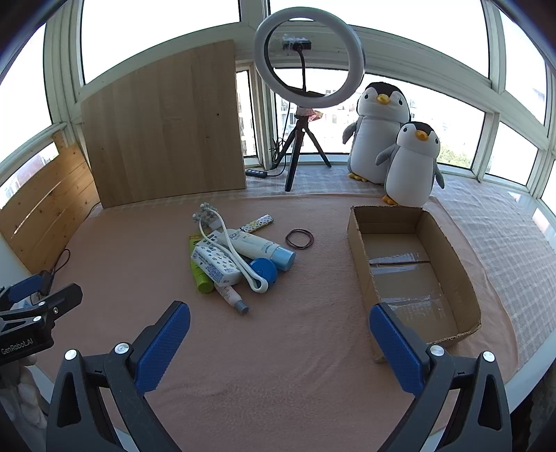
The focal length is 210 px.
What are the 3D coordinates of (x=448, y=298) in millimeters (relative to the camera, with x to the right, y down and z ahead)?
(287, 97, 272)

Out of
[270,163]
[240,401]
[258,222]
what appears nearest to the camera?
[240,401]

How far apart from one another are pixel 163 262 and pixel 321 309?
12.29 inches

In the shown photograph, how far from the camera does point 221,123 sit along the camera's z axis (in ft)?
1.504

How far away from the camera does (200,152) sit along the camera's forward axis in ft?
1.636

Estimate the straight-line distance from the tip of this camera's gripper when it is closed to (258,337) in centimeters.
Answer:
17.8

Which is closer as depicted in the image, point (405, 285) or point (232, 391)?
point (232, 391)

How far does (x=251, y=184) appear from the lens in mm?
575

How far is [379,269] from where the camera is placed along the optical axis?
1.109ft

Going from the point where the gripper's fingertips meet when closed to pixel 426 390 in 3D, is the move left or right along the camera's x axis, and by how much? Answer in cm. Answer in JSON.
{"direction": "right", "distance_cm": 4.6}

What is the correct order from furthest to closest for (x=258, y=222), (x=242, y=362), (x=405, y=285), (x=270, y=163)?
(x=270, y=163), (x=258, y=222), (x=405, y=285), (x=242, y=362)

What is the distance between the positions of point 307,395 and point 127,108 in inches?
29.92

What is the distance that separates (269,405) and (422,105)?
0.867 m

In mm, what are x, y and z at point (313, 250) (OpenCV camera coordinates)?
(62, 17, 385)

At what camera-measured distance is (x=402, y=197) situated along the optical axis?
17.12 inches

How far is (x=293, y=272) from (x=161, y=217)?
1.231 ft

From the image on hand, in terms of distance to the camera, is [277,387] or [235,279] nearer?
[277,387]

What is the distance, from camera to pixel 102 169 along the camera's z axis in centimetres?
50.1

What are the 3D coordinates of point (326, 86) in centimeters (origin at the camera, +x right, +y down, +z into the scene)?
(12.1, -39.8, 43.9)

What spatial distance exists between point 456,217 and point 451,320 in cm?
33.7

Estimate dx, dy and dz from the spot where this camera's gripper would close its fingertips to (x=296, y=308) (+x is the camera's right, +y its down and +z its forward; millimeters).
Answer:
(24, 62, 177)

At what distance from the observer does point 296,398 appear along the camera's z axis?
0.211 m

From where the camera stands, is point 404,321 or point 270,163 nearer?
point 404,321

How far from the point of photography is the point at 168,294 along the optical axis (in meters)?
0.330

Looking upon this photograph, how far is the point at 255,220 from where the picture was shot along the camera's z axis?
1.505 ft

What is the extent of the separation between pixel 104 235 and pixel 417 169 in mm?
825

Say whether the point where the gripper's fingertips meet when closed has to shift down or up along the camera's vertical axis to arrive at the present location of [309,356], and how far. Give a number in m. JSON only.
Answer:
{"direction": "down", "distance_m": 0.115}
